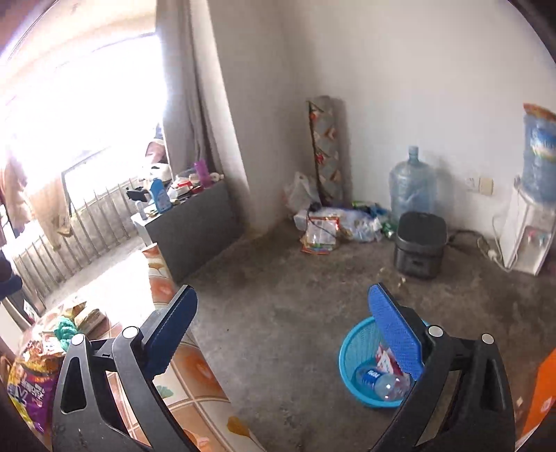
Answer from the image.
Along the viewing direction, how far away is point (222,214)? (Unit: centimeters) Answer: 130 centimeters
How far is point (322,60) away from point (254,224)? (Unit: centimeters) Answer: 123 centimeters
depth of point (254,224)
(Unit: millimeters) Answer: 1412 millimeters
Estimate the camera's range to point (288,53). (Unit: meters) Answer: 1.18 meters
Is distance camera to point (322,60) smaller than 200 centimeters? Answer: yes
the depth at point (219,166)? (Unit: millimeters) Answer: 1412 millimeters
